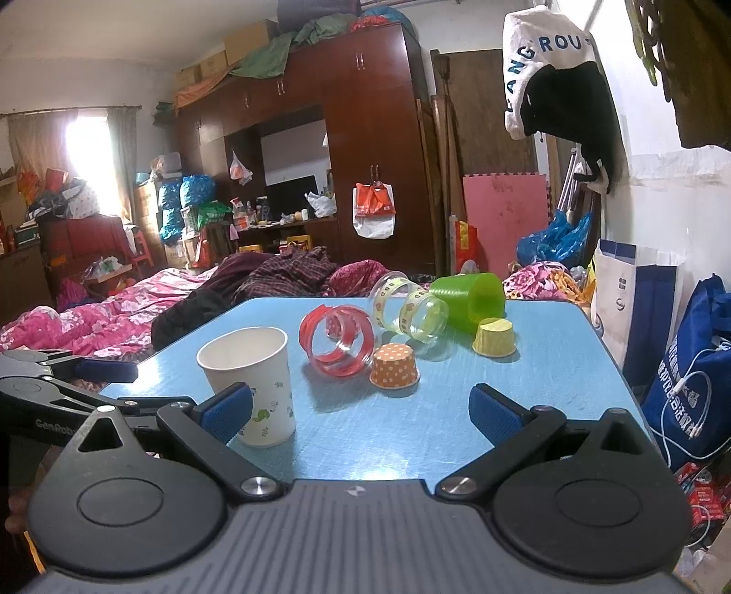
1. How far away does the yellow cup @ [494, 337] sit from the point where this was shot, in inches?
13.2 in
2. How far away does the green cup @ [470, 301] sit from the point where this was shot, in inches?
14.8 in
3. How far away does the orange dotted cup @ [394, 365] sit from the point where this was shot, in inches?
11.9 in
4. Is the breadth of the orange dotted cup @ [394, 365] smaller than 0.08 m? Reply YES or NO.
YES
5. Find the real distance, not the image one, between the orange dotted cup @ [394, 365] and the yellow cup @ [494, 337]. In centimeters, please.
11.4 cm
